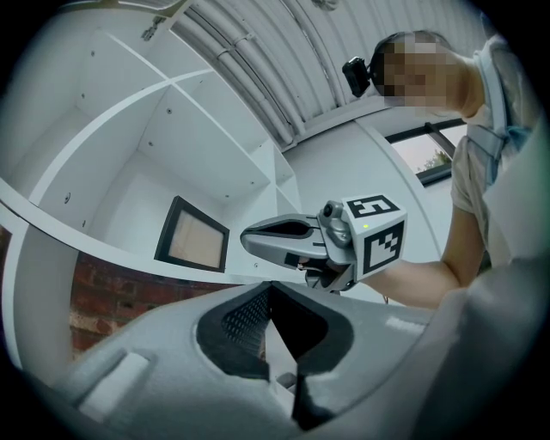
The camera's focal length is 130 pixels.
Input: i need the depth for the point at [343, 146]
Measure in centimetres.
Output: roughly 116.2 centimetres
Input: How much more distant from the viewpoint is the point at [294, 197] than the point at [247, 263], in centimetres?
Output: roughly 40.2 centimetres
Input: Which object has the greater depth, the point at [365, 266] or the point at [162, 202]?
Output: the point at [162, 202]
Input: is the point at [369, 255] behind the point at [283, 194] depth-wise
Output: no
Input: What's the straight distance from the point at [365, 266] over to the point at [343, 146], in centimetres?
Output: roughly 146.0 centimetres
